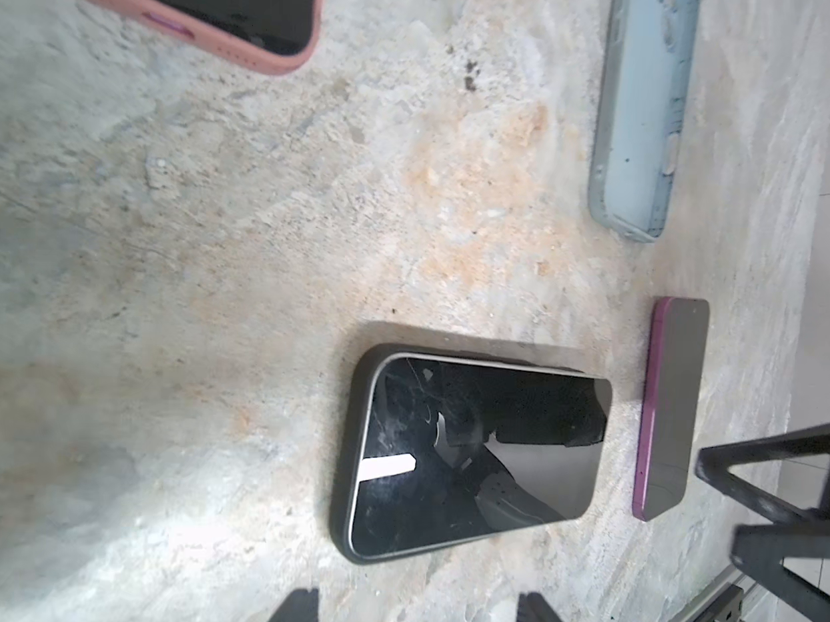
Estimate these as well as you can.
**Question:** To slide the empty blue-grey case at (x=643, y=88) to the horizontal centre of the photo, which way should it move, right or left?
**Answer:** Left.

**Question:** To hold on to the purple phone for as long as possible while panning, which way should the camera go, left or right?
**Answer:** Right.

**Question:** Starting from the centre of the picture, which direction leads toward the empty blue-grey case at (x=643, y=88), right or left?
**Answer:** Right.

**Question:** To centre the purple phone in the frame, would a left or right pan of the camera help?
**Answer:** Right.

